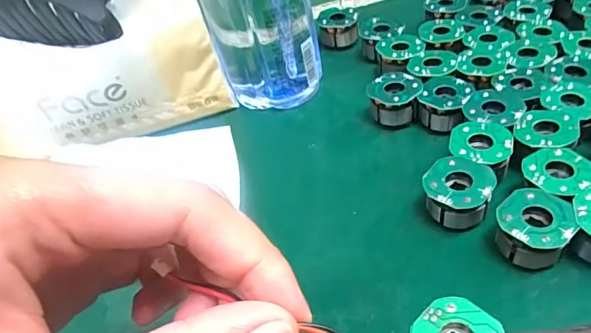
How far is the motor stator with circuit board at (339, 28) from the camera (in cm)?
33.4
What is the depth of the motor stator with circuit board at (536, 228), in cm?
19.2
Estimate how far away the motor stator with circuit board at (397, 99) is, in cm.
26.6
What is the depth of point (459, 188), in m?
0.198
